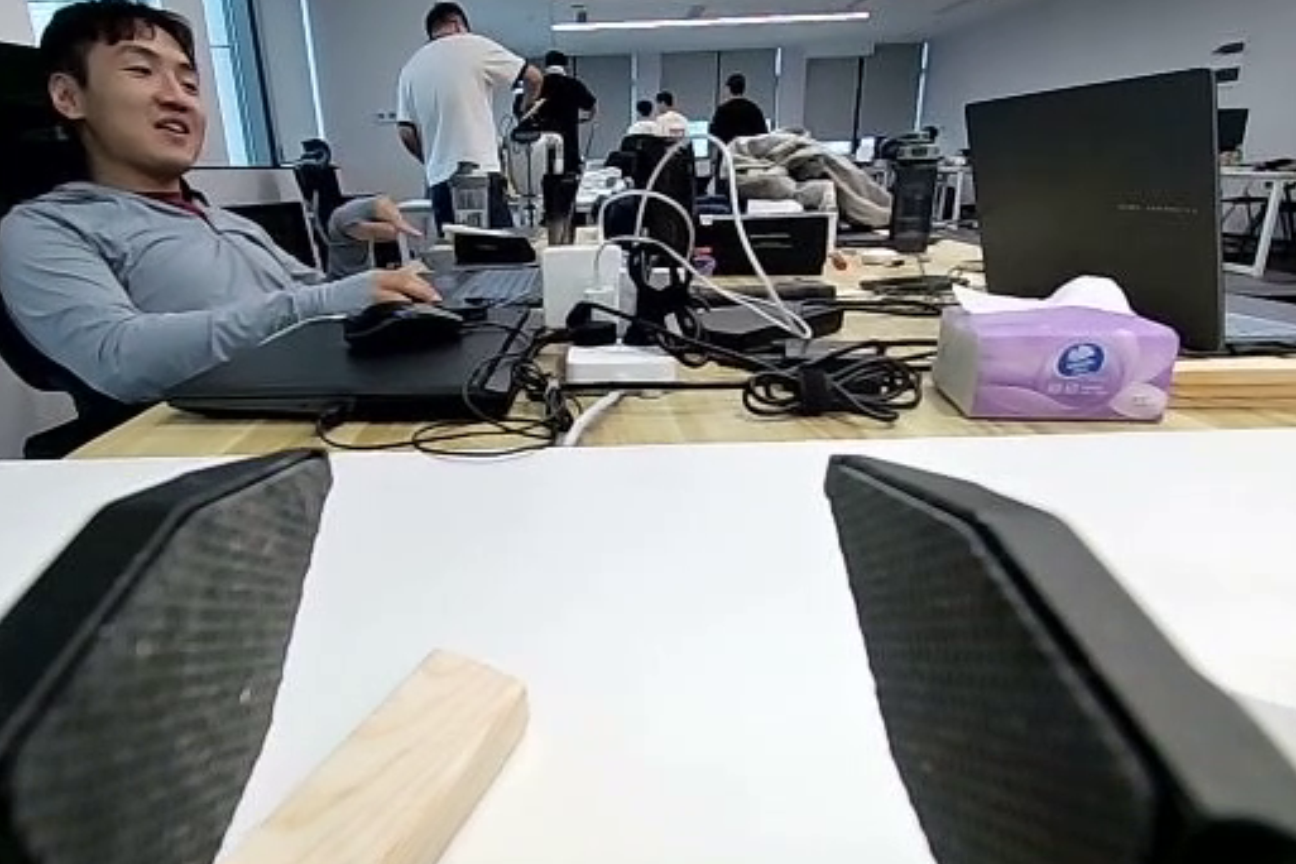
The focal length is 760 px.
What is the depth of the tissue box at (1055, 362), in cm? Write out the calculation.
Real span ≈ 7.8 cm
Edge pixels: (1054, 416), (1057, 305)
Apparent span = √((1057 - 1054)² + (416 - 305)²) = 111 px
Depth = focal length × real span / apparent span = 760 × 7.8 / 111 = 53.4 cm
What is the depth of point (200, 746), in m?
0.07
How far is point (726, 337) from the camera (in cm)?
75.1
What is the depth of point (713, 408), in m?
0.59
